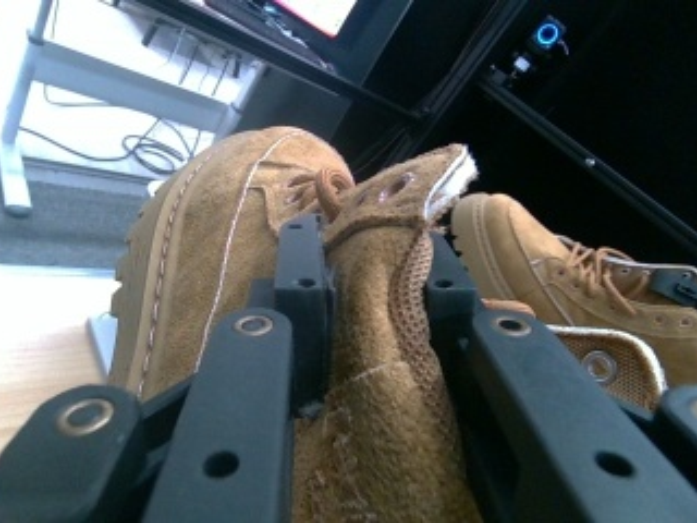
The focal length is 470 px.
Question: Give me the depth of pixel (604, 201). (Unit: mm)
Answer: 1294

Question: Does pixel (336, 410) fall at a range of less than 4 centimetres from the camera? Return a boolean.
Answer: false

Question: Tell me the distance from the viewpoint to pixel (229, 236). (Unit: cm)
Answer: 15.0

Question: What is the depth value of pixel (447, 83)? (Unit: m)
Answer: 1.508

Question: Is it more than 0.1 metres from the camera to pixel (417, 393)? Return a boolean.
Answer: false

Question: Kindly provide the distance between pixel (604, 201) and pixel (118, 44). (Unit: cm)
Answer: 175.5

